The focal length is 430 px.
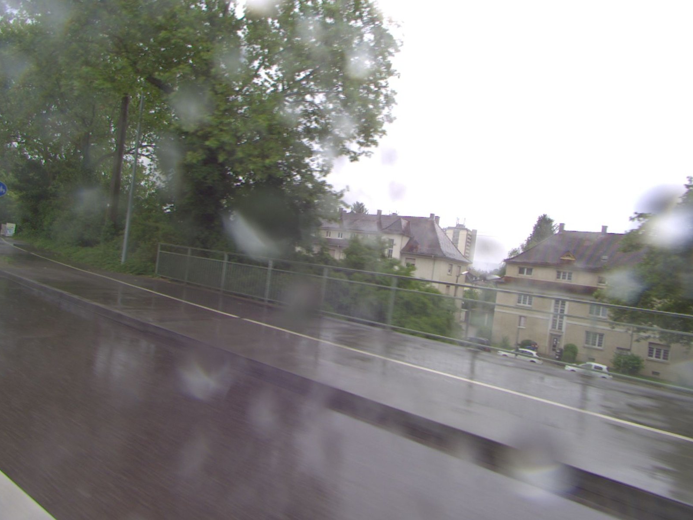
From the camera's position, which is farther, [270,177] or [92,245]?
[92,245]

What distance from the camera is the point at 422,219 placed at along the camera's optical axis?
2493 inches

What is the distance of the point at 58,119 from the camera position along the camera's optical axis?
81.3ft

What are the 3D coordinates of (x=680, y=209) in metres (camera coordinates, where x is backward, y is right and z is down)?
(-23.03, 18.06, -2.60)

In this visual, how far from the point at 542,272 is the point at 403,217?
72.8 feet

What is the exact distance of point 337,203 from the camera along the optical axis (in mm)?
15480

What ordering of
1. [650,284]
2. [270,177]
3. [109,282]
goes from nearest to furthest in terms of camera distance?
1. [109,282]
2. [270,177]
3. [650,284]

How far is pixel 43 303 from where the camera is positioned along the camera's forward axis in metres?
9.34

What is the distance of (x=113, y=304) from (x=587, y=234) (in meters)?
54.6

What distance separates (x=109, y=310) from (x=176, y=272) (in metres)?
8.63

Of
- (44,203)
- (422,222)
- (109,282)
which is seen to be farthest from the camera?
(422,222)

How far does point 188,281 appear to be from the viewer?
1515 centimetres

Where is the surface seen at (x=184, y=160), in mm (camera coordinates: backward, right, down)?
(-13861, -5206, -3075)

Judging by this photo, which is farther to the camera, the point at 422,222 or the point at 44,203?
the point at 422,222

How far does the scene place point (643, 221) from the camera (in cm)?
2455

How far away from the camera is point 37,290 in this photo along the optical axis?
1121 centimetres

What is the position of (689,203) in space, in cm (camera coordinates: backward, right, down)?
(-2386, 1923, -301)

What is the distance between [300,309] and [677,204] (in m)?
25.6

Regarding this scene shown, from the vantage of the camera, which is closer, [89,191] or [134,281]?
[134,281]

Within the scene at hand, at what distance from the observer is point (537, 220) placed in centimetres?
7714

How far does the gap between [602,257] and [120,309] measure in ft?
171

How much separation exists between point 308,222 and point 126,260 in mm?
8090

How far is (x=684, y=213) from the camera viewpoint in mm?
23173
